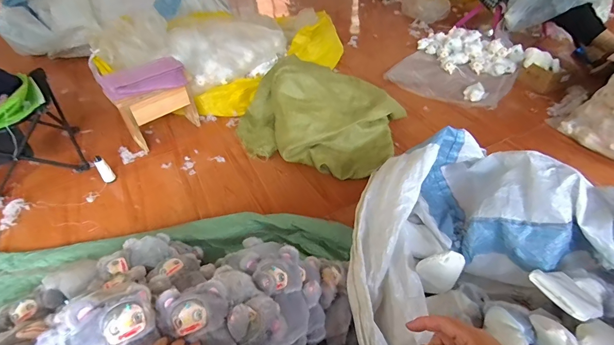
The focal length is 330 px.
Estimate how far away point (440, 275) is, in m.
0.740
